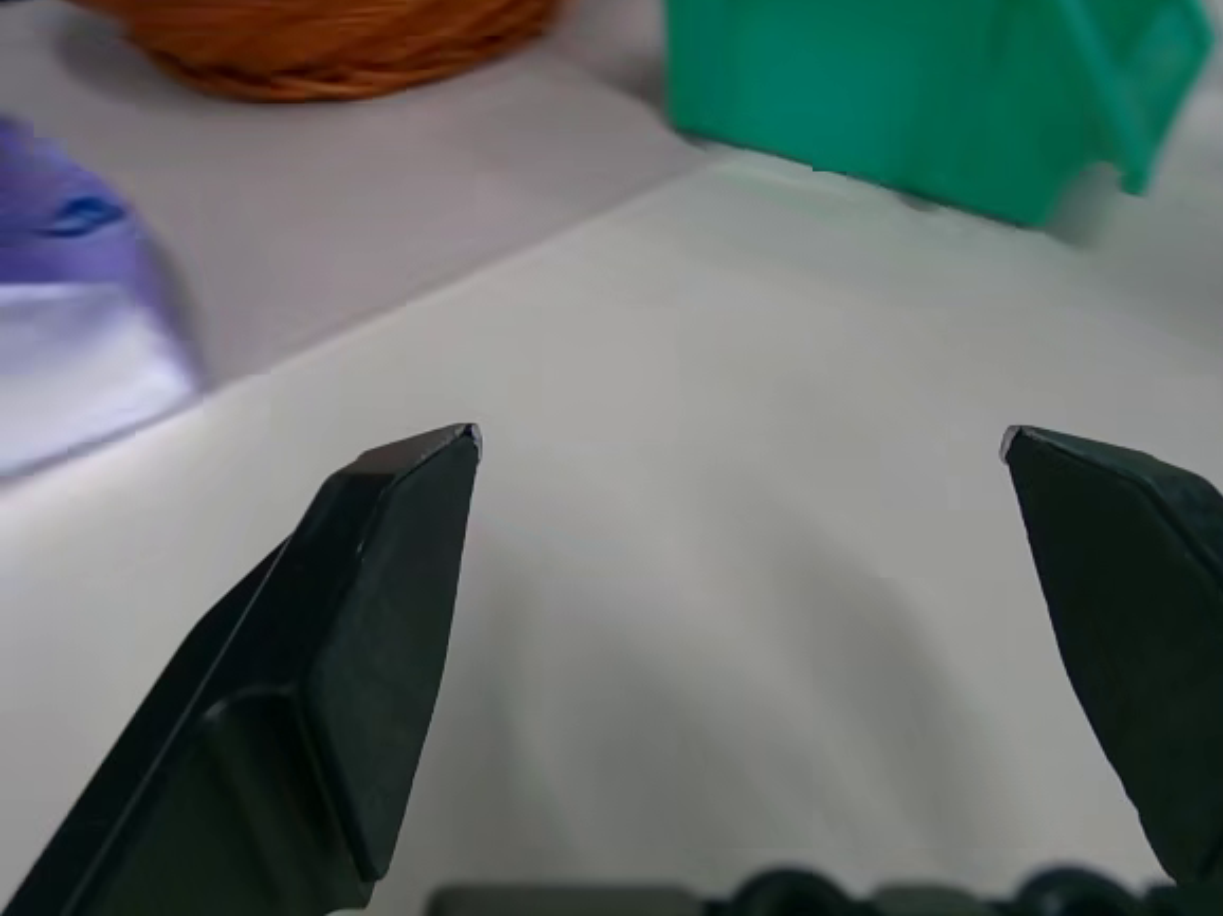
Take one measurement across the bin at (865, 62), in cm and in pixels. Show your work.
Real size ≈ 17.8 cm
Edge pixels: (669, 62), (1205, 62)
Apparent size = 1205 − 669 = 536 px
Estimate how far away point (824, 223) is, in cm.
25.1
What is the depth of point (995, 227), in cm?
24.9
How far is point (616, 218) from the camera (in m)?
0.25
